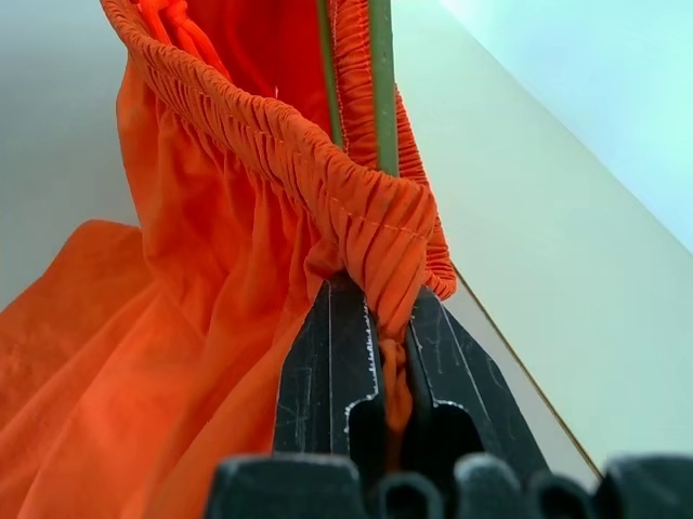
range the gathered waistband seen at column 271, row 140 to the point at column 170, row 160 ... 87 mm
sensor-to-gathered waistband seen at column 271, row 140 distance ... 92 mm
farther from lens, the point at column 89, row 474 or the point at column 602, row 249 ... the point at column 602, row 249
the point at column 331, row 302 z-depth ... 71 mm
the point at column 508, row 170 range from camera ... 440 mm
